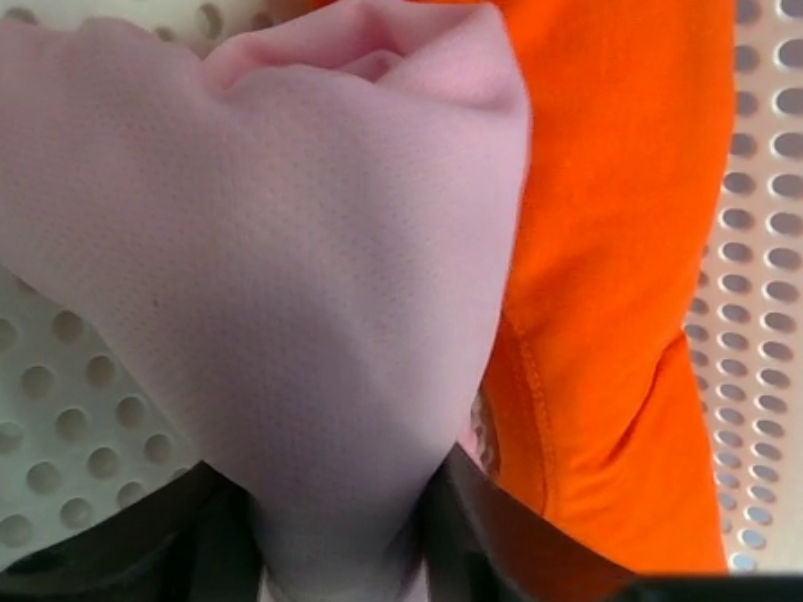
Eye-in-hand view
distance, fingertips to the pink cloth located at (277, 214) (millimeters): 67
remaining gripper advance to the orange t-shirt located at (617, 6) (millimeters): 40
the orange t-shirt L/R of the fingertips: right
